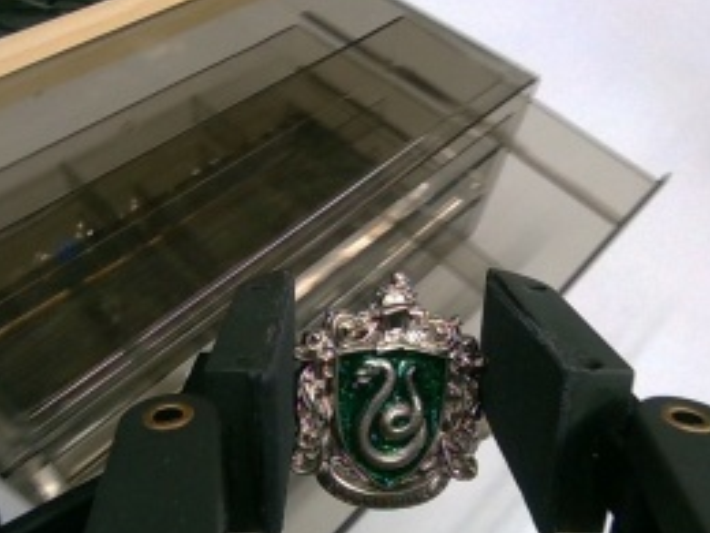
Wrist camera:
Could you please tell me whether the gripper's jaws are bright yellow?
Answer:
No, they are dark.
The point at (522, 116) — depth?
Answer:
25.6 cm.
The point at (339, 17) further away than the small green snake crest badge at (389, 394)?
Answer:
Yes.
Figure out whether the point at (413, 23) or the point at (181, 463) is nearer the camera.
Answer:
The point at (181, 463).
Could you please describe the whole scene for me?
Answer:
Two dark gripper jaws are holding a silver-coloured crest with a green shield and a snake on it. Behind it is a smoky, see-through box with what looks like an open drawer, and a few small items are visible inside. The box rests on a pale surface, with a strip of light wood in the top left corner.
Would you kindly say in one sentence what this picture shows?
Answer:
A gripper holds a small silver and green snake crest in front of a tinted, transparent drawer box.
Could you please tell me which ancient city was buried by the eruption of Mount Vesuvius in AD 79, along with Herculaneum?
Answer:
Pompeii was buried by that eruption.
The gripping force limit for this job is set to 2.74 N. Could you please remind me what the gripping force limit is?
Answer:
2.74 N
